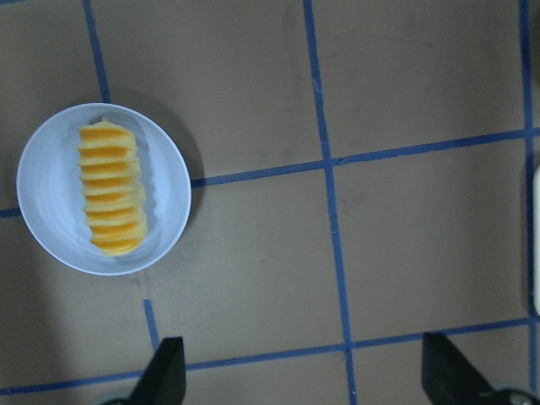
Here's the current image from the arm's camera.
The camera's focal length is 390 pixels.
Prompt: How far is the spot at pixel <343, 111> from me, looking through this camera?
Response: 45.6 centimetres

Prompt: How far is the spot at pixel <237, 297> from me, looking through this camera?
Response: 49.9 centimetres

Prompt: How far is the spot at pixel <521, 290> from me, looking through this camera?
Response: 49.6 centimetres

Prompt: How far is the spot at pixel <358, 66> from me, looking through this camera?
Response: 44.7 centimetres

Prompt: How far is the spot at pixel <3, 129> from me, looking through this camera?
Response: 46.4 centimetres

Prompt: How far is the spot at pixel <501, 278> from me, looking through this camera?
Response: 49.3 centimetres

